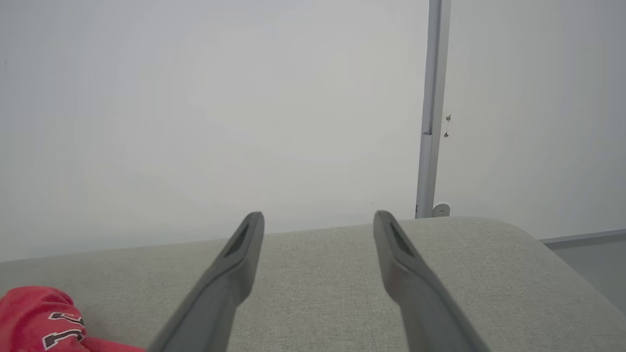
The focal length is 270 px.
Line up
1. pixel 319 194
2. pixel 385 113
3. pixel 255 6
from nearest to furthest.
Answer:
pixel 255 6 → pixel 385 113 → pixel 319 194

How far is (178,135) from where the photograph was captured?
0.544m

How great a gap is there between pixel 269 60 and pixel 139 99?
259 millimetres

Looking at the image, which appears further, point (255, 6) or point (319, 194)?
point (319, 194)

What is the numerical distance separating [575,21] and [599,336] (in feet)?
2.173

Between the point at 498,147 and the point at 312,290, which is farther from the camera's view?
the point at 498,147

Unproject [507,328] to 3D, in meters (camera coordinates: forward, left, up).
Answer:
(0.277, -0.200, -0.158)

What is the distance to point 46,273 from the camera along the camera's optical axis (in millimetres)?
431

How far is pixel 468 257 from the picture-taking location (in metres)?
0.378

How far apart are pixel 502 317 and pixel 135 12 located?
69.4cm

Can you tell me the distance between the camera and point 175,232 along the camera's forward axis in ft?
2.053

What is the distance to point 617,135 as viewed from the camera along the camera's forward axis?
0.687 meters

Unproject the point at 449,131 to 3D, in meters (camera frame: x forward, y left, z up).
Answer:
(0.652, -0.327, 0.107)

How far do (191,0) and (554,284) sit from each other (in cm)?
68.0

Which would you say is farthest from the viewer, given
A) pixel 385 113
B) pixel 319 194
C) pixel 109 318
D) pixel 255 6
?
pixel 319 194

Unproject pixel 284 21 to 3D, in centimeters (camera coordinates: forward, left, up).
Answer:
(48.4, 5.0, 27.8)

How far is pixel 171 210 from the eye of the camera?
1.985ft

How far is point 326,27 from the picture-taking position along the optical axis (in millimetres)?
493

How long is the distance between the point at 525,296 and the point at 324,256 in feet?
0.811

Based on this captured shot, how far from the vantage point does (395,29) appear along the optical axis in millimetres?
500

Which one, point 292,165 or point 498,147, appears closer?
point 292,165

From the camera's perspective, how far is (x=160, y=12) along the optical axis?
18.30 inches

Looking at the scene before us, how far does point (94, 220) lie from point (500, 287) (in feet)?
2.507
